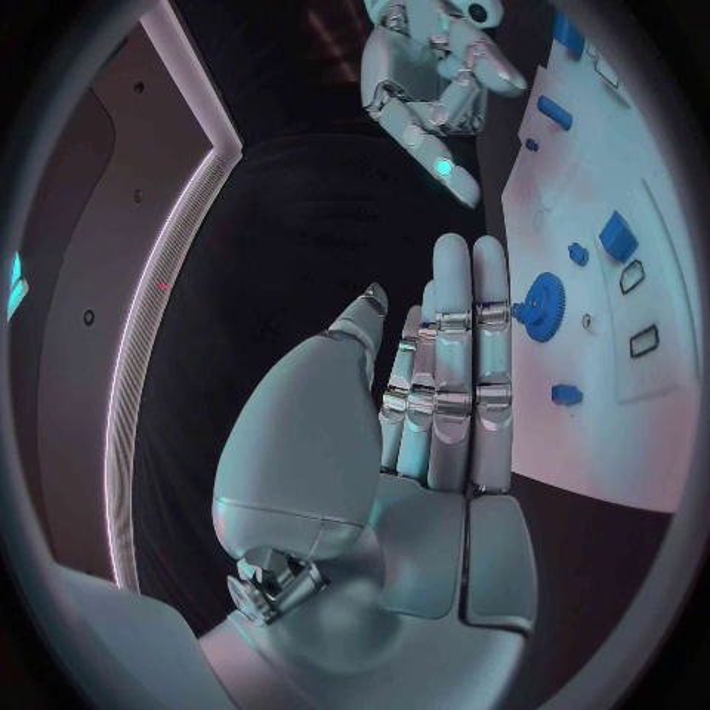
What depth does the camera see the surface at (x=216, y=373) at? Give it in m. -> 0.631 meters.
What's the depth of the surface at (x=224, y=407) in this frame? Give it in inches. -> 23.4 inches.
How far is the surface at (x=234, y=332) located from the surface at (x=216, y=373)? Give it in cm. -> 14.1 centimeters.
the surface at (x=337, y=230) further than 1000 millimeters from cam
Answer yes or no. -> No.
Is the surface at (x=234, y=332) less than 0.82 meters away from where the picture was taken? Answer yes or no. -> Yes.
